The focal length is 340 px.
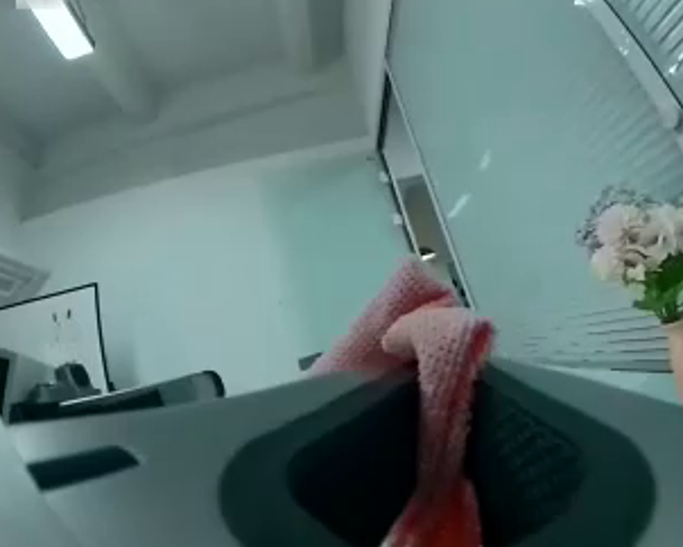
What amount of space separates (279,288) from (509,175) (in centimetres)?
187.2

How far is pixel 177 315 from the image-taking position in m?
2.437

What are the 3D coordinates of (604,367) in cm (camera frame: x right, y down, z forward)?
(57.2, 24.9, 63.5)

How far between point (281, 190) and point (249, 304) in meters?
0.839

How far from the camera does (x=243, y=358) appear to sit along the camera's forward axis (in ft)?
7.703

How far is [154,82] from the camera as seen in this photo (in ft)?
8.899

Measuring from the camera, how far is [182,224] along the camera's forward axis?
2572 millimetres

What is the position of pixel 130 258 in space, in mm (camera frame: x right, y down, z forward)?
(-1589, -49, 2546)

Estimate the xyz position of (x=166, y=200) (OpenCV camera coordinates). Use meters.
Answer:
(-1.381, -0.509, 2.627)

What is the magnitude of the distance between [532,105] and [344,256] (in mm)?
1882

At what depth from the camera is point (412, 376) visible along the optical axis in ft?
0.330

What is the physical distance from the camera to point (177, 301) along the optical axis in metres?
2.458

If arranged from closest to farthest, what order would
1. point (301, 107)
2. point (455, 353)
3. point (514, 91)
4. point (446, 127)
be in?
point (455, 353) < point (514, 91) < point (446, 127) < point (301, 107)

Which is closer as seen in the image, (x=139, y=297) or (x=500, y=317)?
(x=500, y=317)

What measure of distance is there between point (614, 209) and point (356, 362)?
384 millimetres

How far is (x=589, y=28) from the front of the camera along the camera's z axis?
1.177ft

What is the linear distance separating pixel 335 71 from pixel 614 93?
2.904 m

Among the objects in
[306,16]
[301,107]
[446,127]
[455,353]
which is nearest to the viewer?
[455,353]

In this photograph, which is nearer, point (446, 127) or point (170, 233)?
point (446, 127)

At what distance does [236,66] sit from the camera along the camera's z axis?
2.767m

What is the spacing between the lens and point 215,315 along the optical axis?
7.925 feet

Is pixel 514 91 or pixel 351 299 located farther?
pixel 351 299
